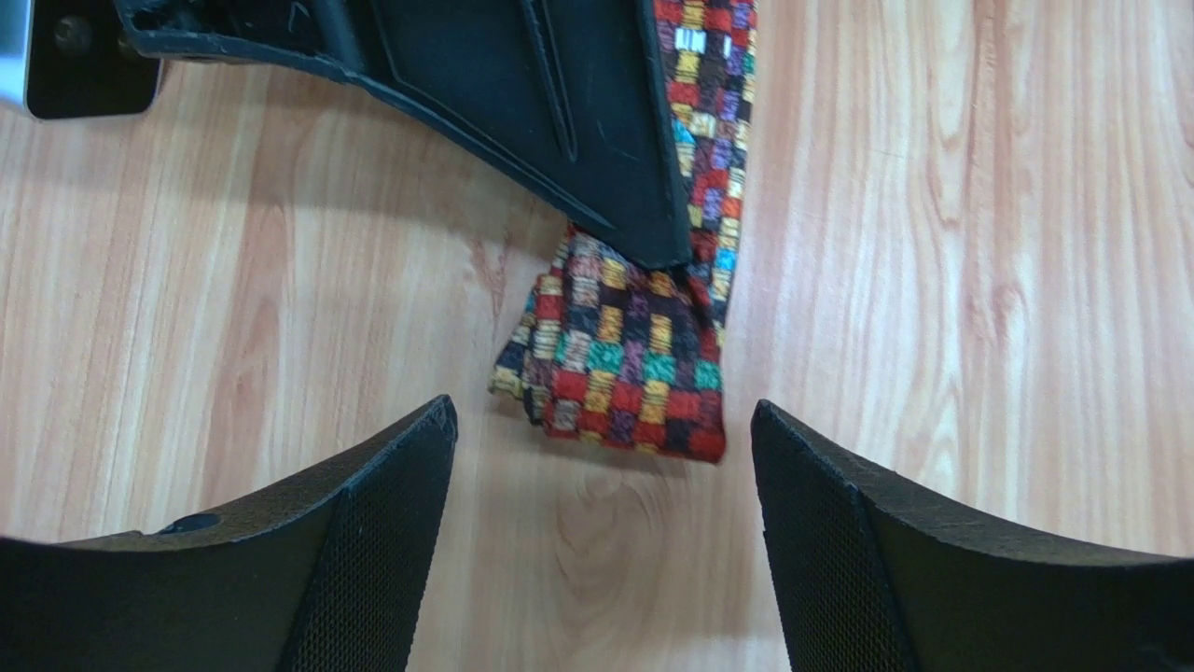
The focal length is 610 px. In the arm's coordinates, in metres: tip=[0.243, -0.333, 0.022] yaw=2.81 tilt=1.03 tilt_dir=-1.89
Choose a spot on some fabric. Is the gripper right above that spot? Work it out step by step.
Fabric: at (607, 367)
Where the gripper would land: (602, 419)
Offset right in the picture ≈ 0.002 m
Offset up in the picture ≈ 0.013 m
Picture right, in the arm's axes = (cos(yaw), sin(yaw)) = (cos(2.81), sin(2.81)) = (-0.946, 0.326)
Picture up, in the arm's axes = (-sin(yaw), cos(yaw)) = (-0.326, -0.946)
Move = offset right × picture right + offset up × picture up = 0.002 × (-0.946, 0.326) + 0.013 × (-0.326, -0.946) = (-0.006, -0.012) m
New position = tip + move = (0.243, -0.333) + (-0.006, -0.012) = (0.237, -0.345) m
Distance to move = √((-0.006)² + (-0.012)²) = 0.013 m
Lined up (within 0.02 m)? 0.013 < 0.02, so yes
